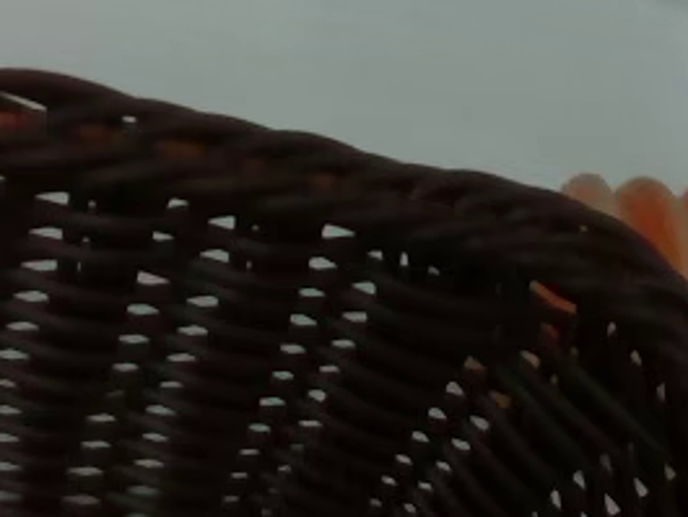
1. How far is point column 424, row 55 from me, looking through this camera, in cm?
41.5
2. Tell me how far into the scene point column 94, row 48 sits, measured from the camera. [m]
0.394
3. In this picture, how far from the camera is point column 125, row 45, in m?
0.396
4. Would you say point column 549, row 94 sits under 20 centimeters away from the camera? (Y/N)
N
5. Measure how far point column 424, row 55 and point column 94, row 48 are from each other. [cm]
8.5
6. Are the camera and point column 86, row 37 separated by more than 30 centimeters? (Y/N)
Y
